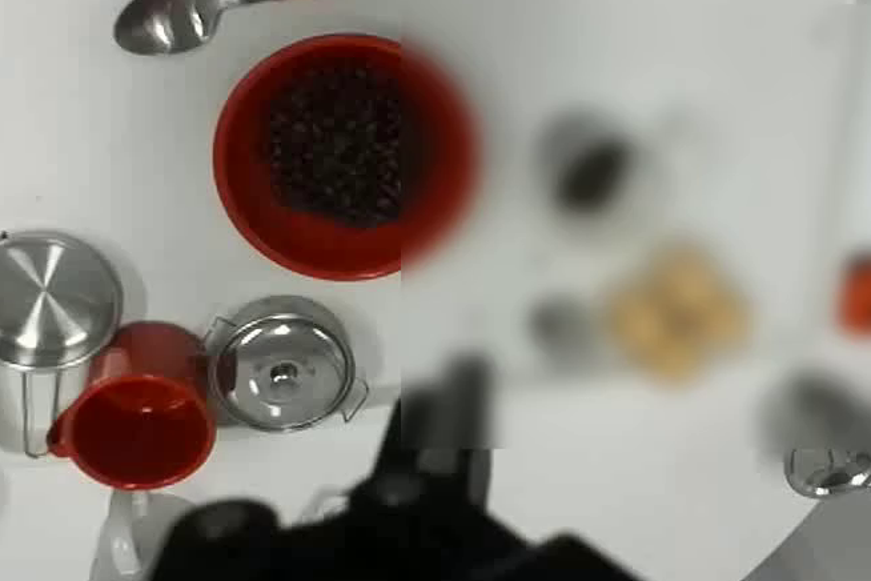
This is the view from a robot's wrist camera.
teleop here, will the bowl fit between the pads at 3 in open? Reply YES or NO.
=> NO
Depth of the bowl from the viewer, in inches?
=> Roughly 24.6 in
Find the real distance, not the image one, between the jug near (591, 169) and the bowl near (243, 141). (Unit: inches)
=> Roughly 9.6 in
